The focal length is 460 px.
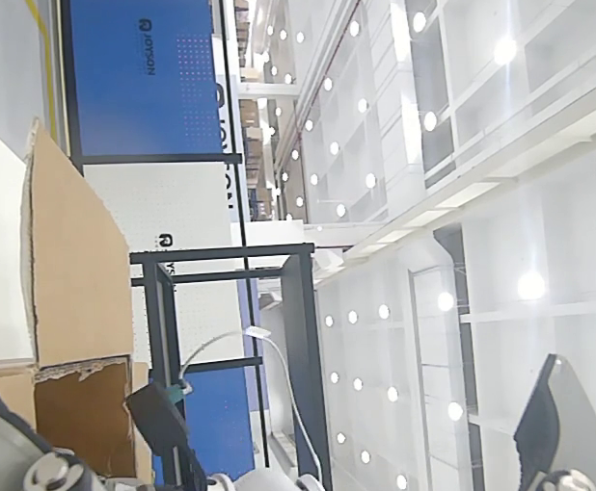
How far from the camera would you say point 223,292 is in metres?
3.25

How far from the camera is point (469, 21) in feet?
14.51

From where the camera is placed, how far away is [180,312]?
315.8 cm

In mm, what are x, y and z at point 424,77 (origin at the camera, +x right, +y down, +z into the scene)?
(1265, -1652, 4901)

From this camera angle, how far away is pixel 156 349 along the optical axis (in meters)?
0.97

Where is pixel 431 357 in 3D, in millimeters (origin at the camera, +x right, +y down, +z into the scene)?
(1552, 1282, 5166)

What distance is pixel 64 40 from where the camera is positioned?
3.35 meters

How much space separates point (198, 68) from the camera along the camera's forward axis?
3500 millimetres

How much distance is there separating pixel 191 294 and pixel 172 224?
1.598 feet

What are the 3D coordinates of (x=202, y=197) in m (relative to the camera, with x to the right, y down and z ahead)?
(-0.661, -0.319, 3.346)

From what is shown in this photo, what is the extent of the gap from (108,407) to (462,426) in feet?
15.70

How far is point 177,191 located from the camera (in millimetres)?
3319

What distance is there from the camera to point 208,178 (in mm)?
3382

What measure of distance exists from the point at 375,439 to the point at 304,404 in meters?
5.03

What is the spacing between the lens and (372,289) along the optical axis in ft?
20.33

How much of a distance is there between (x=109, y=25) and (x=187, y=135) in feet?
2.88
